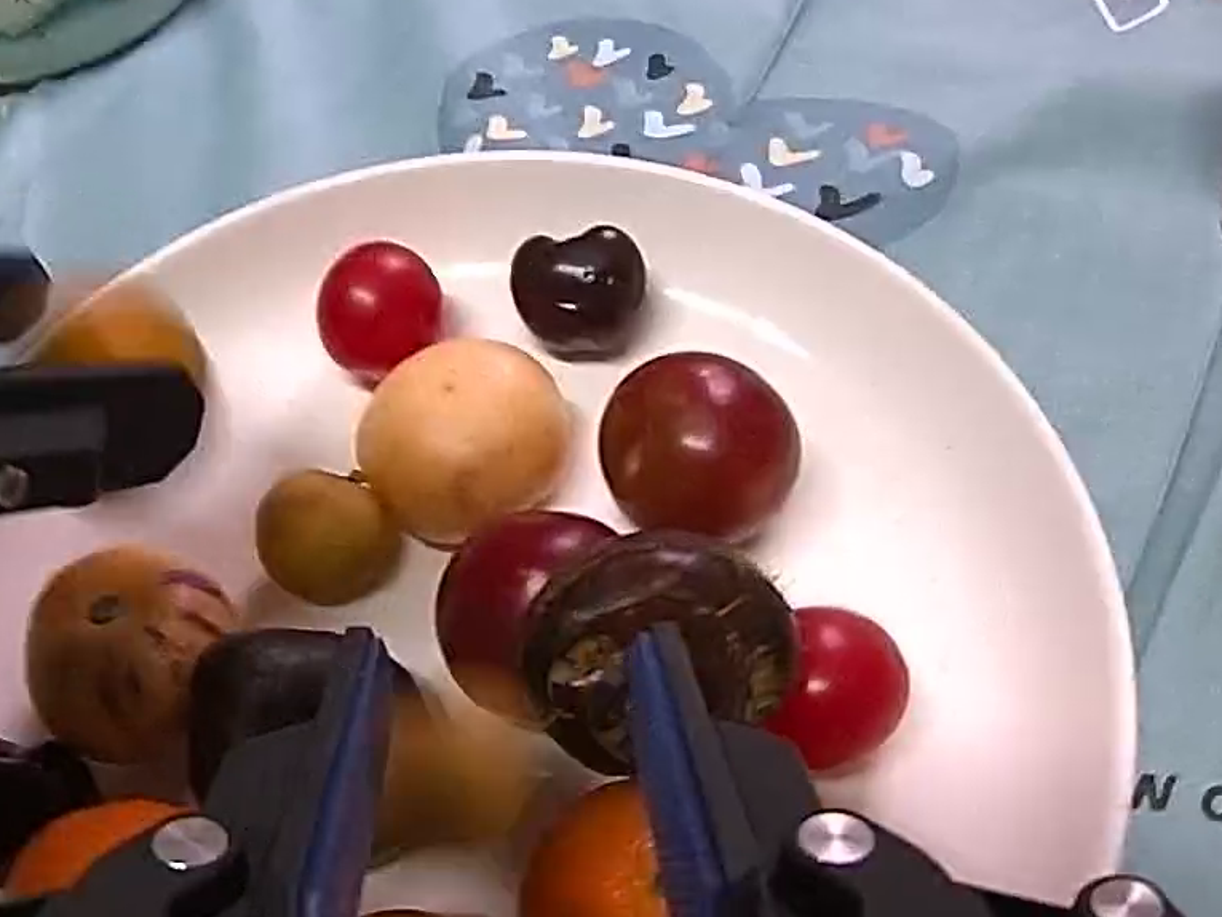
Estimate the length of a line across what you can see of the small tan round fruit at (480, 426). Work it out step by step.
Actual size ≈ 4.3 cm
Edges: (373, 486), (555, 385)
Apparent size = √((555 - 373)² + (486 - 385)²) = 208 px
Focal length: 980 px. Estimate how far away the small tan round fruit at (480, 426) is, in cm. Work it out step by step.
Depth = focal length × actual size / apparent size = 980 × 4.3 / 208 = 20.3 cm
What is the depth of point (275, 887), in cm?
7.2
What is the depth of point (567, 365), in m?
0.236
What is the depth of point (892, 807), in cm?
16.4
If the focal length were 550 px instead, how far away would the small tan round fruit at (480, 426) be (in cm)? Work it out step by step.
Depth = focal length × actual size / apparent size = 550 × 4.3 / 208 = 11.4 cm
